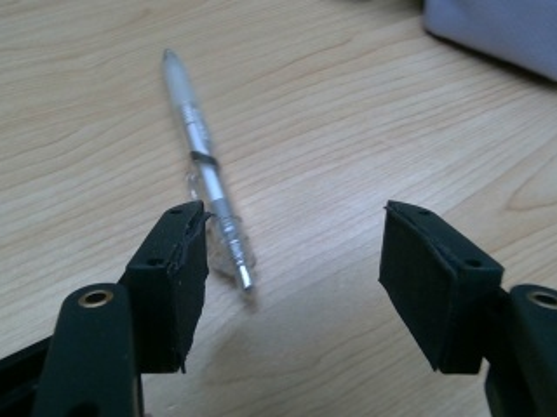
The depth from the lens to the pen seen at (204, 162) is 5.8 inches.
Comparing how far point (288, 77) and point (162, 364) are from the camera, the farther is point (288, 77).
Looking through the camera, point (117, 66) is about 7.9 inches away.
